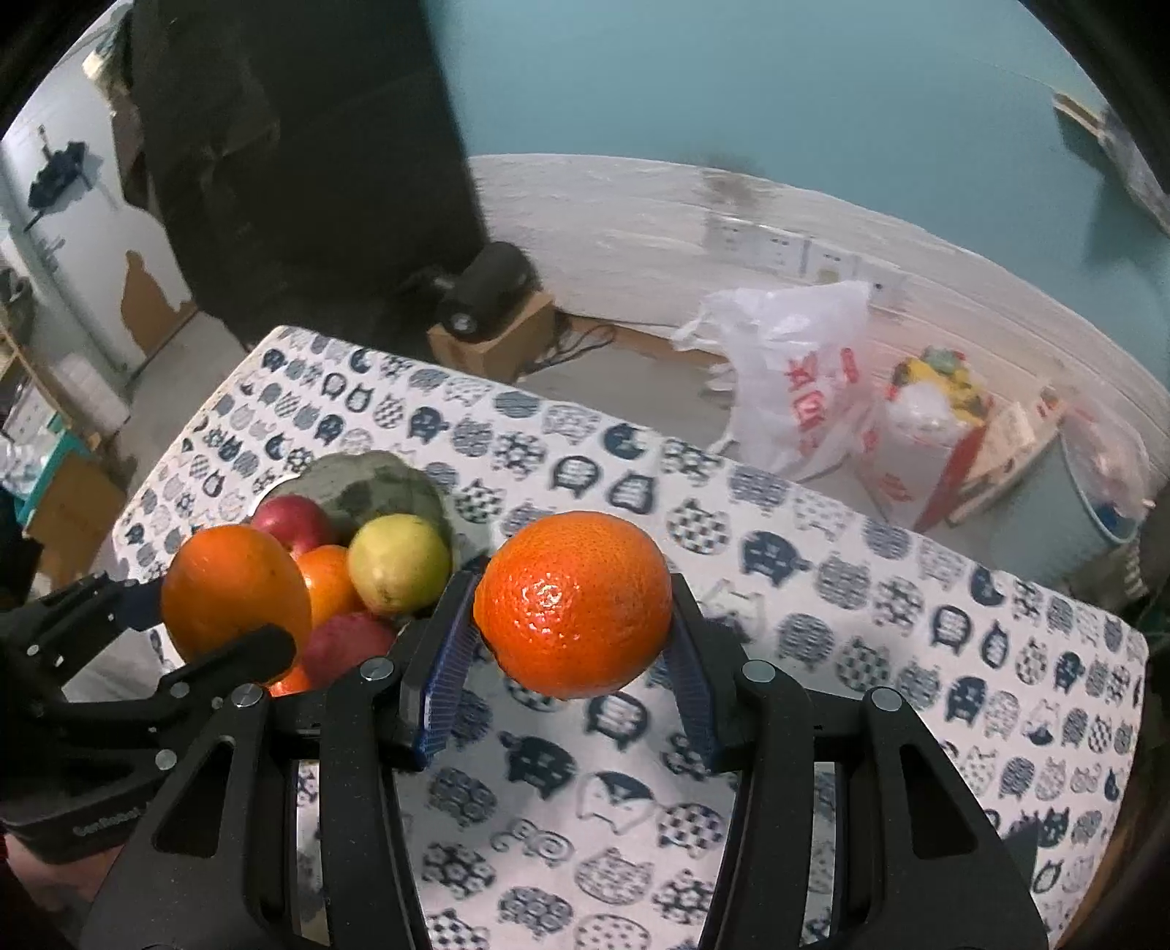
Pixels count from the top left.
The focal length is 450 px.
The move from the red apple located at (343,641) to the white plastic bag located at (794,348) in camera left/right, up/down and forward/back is 0.45 meters to the right, 0.27 meters up and 0.35 meters forward.
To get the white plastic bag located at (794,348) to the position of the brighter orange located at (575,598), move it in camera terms 0.32 meters to the left, 0.20 meters down and 0.48 meters back.
